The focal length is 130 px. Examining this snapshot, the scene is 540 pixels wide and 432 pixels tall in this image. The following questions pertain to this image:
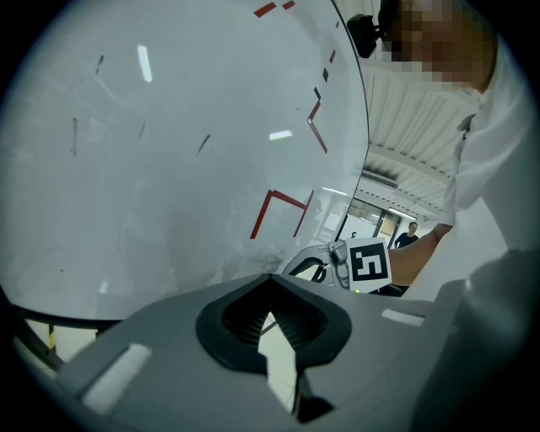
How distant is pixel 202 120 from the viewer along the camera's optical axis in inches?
3.53

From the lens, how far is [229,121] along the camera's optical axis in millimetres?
107

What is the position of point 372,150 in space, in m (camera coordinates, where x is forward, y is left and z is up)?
(1.965, -2.013, 1.263)

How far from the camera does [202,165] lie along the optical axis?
0.107m

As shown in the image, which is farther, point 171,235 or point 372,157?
point 372,157

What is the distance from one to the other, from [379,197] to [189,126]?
5353 millimetres

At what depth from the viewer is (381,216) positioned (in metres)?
3.853

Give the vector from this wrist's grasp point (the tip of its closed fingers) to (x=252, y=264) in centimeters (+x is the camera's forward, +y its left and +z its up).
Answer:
(11.4, 4.1, -3.9)

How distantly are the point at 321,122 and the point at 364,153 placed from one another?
0.703m

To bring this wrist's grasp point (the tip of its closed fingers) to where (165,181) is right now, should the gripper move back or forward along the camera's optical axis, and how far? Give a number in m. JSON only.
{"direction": "back", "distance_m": 0.021}

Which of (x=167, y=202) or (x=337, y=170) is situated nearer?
(x=167, y=202)

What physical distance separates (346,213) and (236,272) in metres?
0.824

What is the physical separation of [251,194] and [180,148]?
0.316 ft

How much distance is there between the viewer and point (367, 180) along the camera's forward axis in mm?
3046

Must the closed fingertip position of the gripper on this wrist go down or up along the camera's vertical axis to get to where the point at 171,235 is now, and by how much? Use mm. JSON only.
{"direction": "up", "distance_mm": 32}

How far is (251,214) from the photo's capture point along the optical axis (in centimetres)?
17.9

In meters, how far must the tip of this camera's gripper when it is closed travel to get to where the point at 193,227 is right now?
0.099

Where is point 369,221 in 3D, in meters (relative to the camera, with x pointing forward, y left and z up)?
(4.079, -3.692, -0.267)

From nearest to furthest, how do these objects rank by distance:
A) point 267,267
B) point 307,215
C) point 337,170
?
point 267,267 < point 307,215 < point 337,170

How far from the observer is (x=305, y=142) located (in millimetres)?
206

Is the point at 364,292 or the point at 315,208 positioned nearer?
the point at 364,292

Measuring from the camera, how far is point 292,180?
0.219 metres

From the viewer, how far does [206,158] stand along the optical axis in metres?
0.107

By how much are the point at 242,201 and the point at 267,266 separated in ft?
0.555

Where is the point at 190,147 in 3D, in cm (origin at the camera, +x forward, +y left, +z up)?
(9.3, 7.0, 5.9)

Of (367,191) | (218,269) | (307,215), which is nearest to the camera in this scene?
(218,269)

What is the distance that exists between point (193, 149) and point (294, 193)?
18.1 cm
